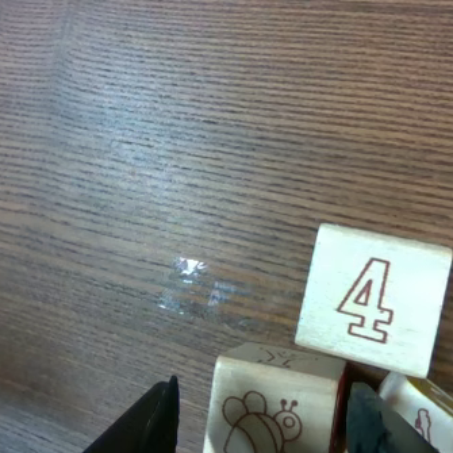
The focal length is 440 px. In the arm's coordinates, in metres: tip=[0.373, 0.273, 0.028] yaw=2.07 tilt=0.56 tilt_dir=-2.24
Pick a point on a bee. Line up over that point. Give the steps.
Bee: pixel (260, 407)
Where the gripper would land: (269, 394)
Offset right in the picture ≈ -0.002 m
Offset up in the picture ≈ -0.004 m
Picture right, in the arm's axes = (cos(yaw), sin(yaw)) = (cos(2.07), sin(2.07)) = (-0.479, 0.878)
Picture up, in the arm's axes = (-sin(yaw), cos(yaw)) = (-0.878, -0.479)
Move = offset right × picture right + offset up × picture up = -0.002 × (-0.479, 0.878) + (-0.004) × (-0.878, -0.479) = (0.004, 0.000) m
New position = tip + move = (0.373, 0.273) + (0.004, 0.000) = (0.377, 0.273) m
Distance to move = √(0.004² + 0.000²) = 0.004 m
Lined up before the move (within 0.02 m)? 0.004 < 0.02, so yes
